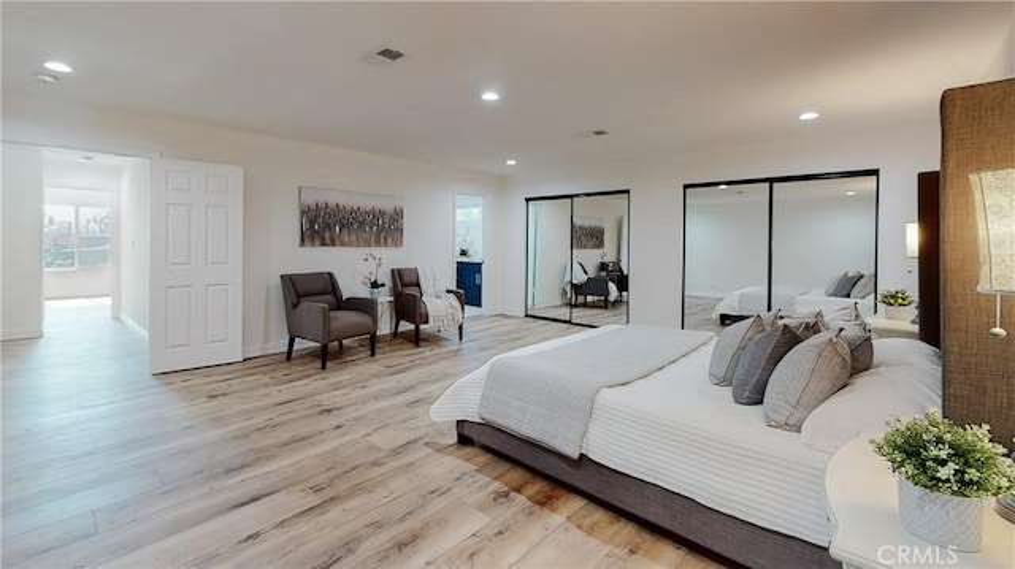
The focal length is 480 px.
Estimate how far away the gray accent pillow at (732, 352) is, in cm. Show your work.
Opposite edges: (759, 315), (715, 385)
True size ≈ 41.4 cm
Size in pixels = √((759 − 715)² + (385 − 315)²) = 83 px
Distance = focal length × true size / size in pixels = 480 × 41.4 / 83 = 239.4 cm
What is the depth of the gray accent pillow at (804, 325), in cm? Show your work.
Opposite edges: (782, 322), (823, 315)
True size ≈ 20.9 cm
Size in pixels = √((823 − 782)² + (322 − 315)²) = 42 px
Distance = focal length × true size / size in pixels = 480 × 20.9 / 42 = 238.9 cm
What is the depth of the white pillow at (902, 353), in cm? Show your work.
Opposite edges: (874, 352), (940, 353)
True size ≈ 32.2 cm
Size in pixels = √((940 − 874)² + (353 − 352)²) = 66 px
Distance = focal length × true size / size in pixels = 480 × 32.2 / 66 = 234.2 cm
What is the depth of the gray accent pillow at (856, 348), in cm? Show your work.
Opposite edges: (854, 327), (865, 371)
True size ≈ 20.5 cm
Size in pixels = √((865 − 854)² + (371 − 327)²) = 45 px
Distance = focal length × true size / size in pixels = 480 × 20.5 / 45 = 218.7 cm
